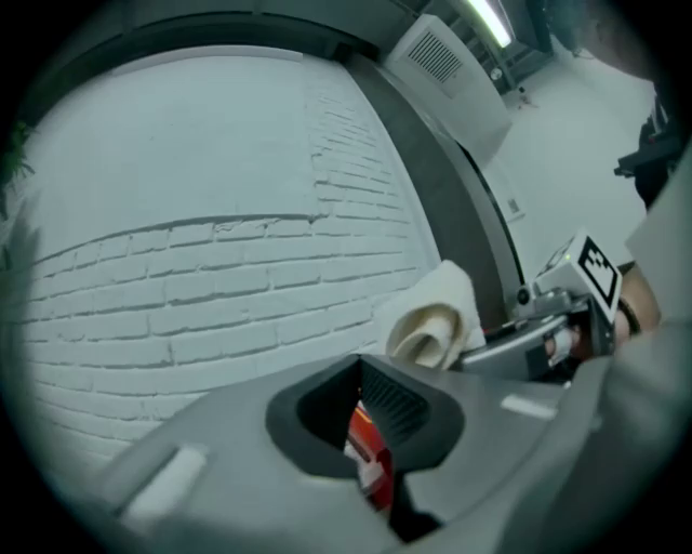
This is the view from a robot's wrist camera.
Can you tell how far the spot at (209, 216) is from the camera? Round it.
0.31 m
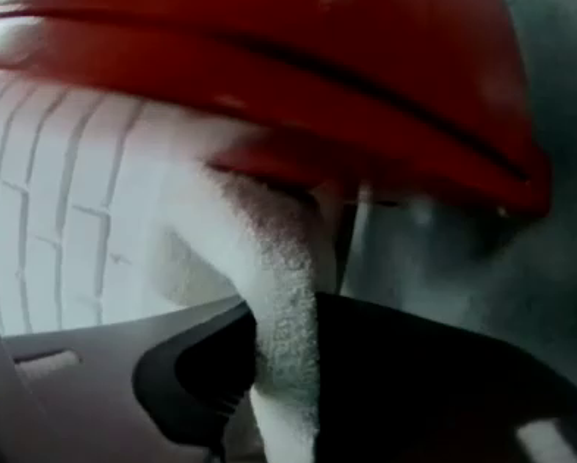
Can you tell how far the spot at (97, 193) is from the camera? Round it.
0.22 m
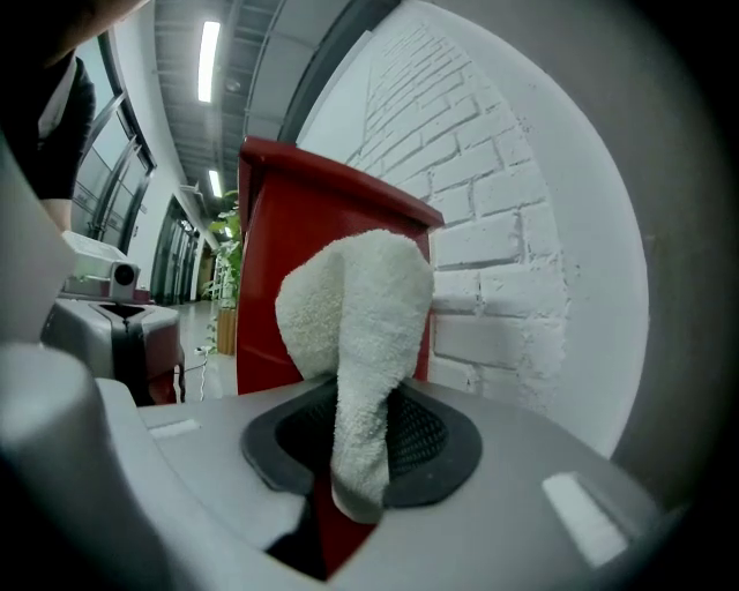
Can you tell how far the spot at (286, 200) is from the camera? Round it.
0.10 m
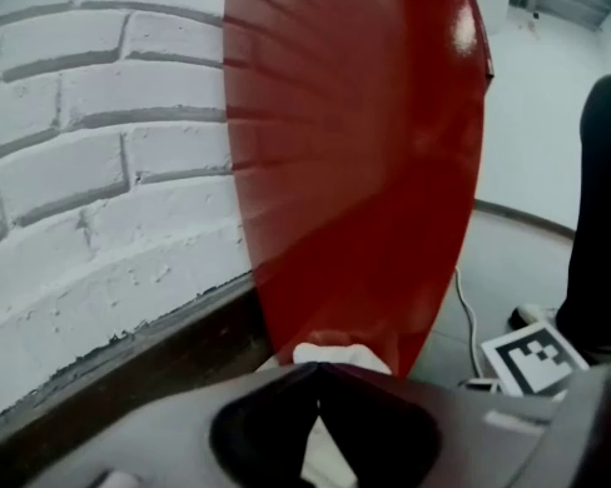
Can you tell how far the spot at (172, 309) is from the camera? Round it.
0.17 m
